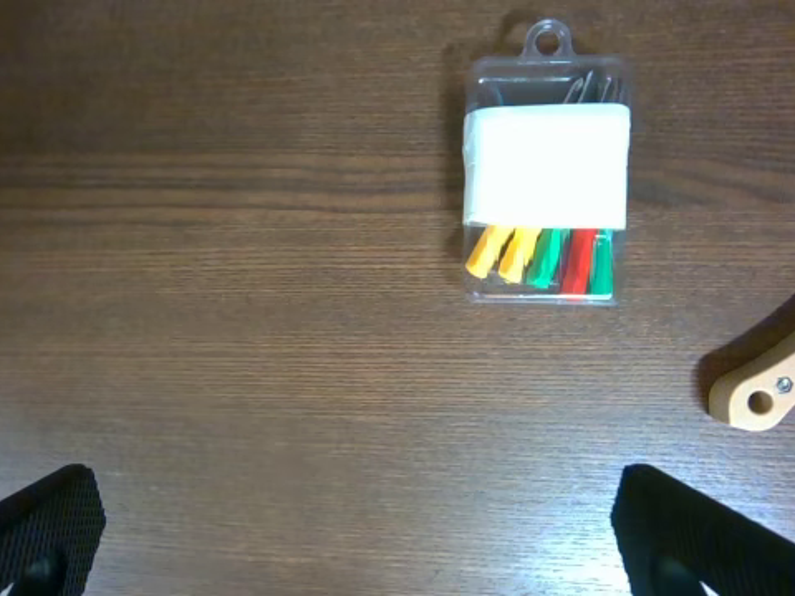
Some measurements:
* **lateral correction for the wooden handle:** Right
